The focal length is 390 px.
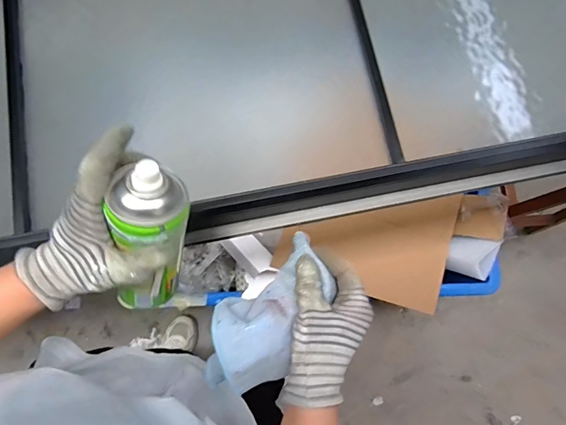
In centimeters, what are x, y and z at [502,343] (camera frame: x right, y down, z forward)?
(76.9, 45.7, 132.6)

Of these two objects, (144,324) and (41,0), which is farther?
(144,324)

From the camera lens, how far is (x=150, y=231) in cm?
30.8

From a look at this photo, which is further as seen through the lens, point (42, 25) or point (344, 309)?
point (42, 25)

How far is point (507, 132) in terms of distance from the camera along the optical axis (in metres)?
0.519

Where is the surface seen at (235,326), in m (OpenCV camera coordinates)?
(-0.042, 0.101, 0.344)

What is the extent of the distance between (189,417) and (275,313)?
0.125m

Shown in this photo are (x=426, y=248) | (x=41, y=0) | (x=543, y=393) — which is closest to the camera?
(x=41, y=0)

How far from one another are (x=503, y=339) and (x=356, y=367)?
1.728ft

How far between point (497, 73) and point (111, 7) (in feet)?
1.923

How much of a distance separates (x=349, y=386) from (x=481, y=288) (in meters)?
0.700

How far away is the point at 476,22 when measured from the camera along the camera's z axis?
0.578m

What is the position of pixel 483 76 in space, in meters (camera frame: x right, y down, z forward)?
(0.289, -0.194, 0.548)

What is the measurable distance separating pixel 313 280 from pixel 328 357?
0.221 feet

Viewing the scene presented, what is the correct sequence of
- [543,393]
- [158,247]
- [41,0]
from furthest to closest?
[543,393] → [41,0] → [158,247]

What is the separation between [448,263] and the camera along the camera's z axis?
2.660ft

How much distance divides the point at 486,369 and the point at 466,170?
1087 millimetres

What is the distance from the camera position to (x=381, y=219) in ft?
2.617

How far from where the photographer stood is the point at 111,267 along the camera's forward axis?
1.033 ft

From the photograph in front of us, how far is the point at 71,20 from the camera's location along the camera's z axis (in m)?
0.610

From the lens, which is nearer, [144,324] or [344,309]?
[344,309]

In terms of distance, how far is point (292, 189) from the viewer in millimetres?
517

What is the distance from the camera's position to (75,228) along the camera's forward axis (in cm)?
31.0
